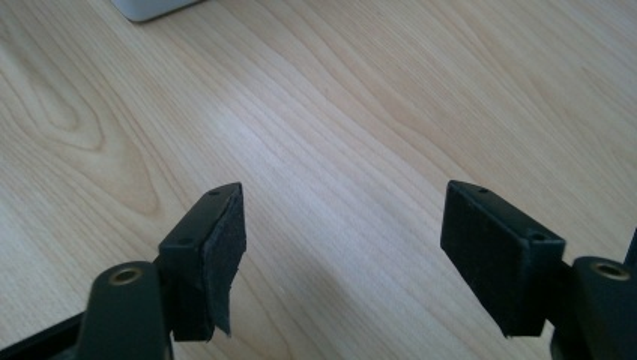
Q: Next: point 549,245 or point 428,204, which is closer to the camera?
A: Point 549,245
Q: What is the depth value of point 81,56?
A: 15 centimeters
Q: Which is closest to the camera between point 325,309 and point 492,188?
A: Point 325,309
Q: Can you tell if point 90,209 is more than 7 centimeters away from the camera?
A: Yes
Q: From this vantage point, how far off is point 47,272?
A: 11 centimeters
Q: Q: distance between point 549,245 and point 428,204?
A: 10 centimeters
